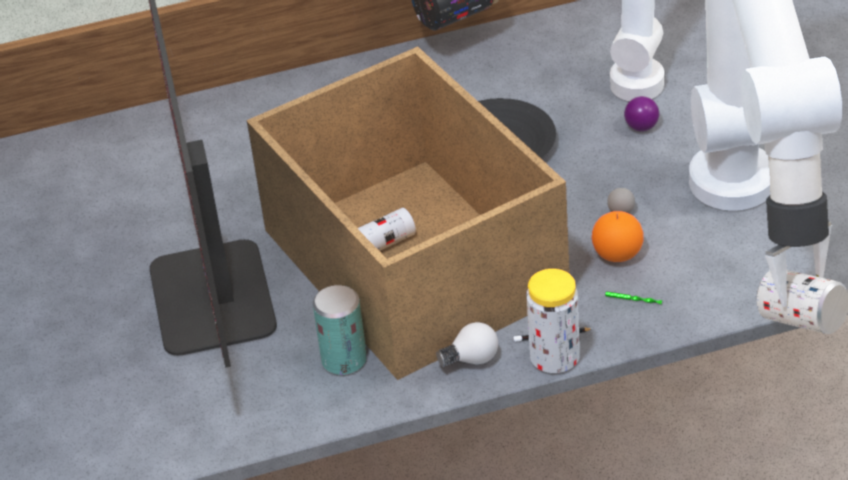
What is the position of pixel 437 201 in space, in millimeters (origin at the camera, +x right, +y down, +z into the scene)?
(21, -60, 3176)

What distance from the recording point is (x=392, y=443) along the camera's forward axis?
402.5 cm

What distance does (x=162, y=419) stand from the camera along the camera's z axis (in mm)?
2873

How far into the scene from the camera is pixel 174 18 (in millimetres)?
3332

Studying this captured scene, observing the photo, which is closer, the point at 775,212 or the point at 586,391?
the point at 775,212

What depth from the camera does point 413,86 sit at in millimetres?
3143

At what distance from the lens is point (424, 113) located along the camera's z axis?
10.406 ft

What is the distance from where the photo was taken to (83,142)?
3.359 metres

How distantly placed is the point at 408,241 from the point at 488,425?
3.322ft

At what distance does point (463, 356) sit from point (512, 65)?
28.54 inches

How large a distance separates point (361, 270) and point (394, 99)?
1.312ft

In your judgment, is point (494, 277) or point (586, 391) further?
point (586, 391)

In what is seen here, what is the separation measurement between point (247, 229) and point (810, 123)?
93.0 cm

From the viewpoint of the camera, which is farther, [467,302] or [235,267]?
[235,267]

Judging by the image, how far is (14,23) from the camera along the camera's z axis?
5208 millimetres

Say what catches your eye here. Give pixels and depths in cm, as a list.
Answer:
- jar (553, 321): 280.7 cm
- bulb (470, 346): 286.9 cm

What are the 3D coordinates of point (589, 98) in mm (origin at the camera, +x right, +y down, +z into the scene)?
(273, -234, 3345)

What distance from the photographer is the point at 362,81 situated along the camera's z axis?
10.102ft
